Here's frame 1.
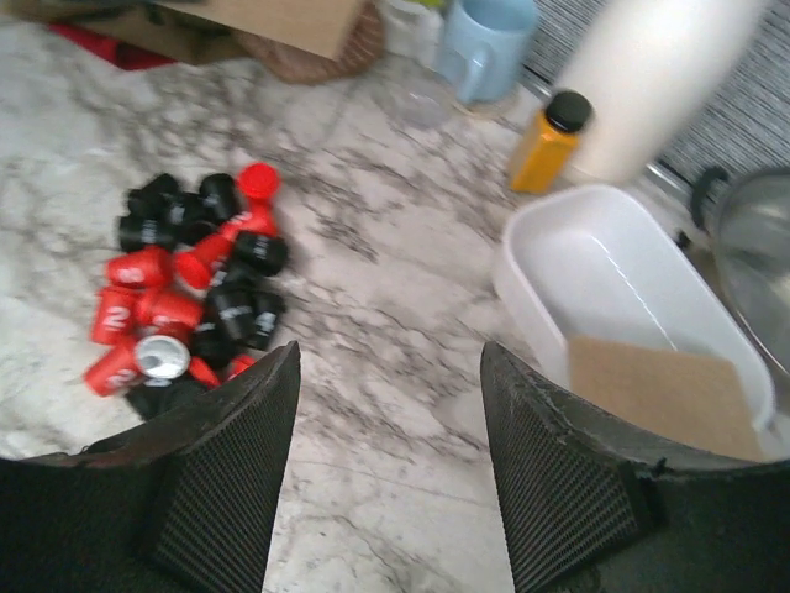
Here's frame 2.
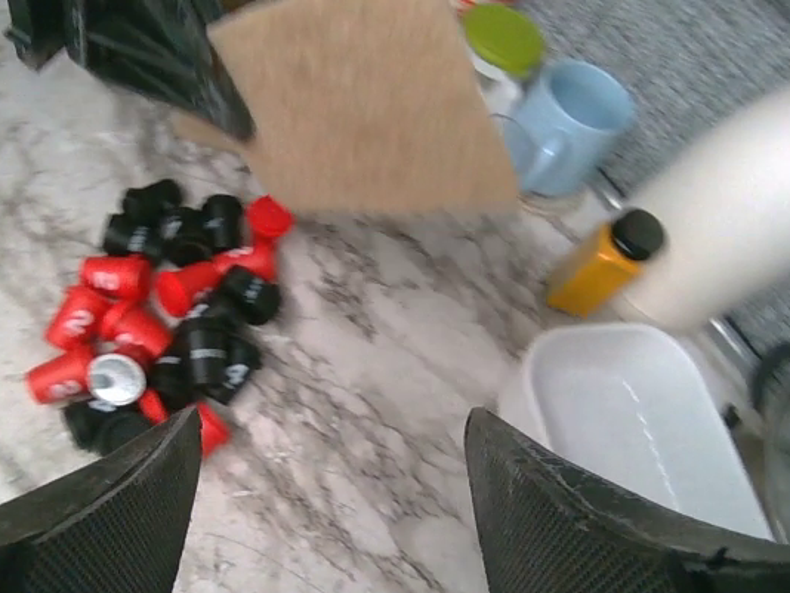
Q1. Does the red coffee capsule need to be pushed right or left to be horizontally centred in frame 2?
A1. right

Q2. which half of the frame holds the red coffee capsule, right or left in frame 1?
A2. left

